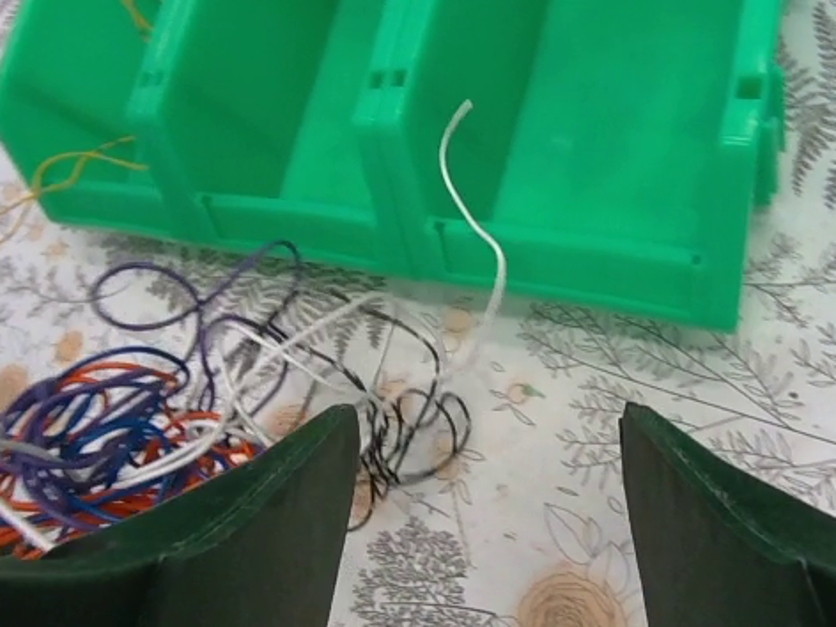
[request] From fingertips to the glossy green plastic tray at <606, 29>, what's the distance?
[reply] The separation between the fingertips and the glossy green plastic tray at <606, 29> measures 212 mm.
